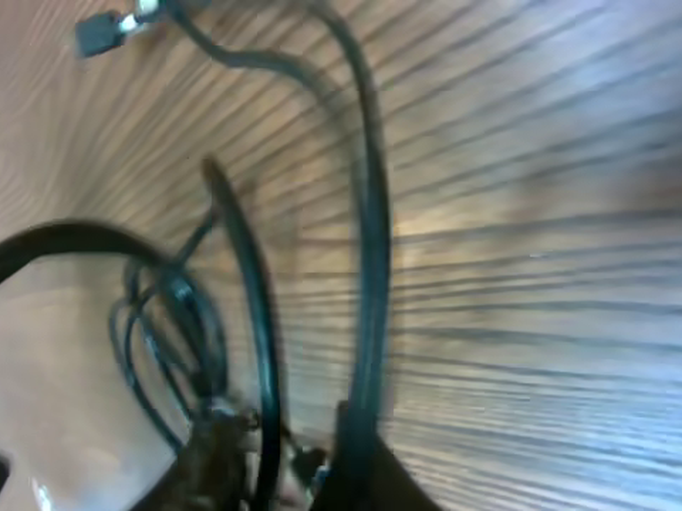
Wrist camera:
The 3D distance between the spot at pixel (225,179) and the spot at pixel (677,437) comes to 0.162 metres.
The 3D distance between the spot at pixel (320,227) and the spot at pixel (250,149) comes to 0.041 metres.
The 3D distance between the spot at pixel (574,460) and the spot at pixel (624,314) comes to 0.047 metres.
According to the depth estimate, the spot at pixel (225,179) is 0.185 metres from the camera.
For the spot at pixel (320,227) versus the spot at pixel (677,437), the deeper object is the spot at pixel (320,227).
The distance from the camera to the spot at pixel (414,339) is 0.153 metres.
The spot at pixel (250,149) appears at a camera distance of 0.171 metres.
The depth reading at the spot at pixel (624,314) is 0.114 metres.
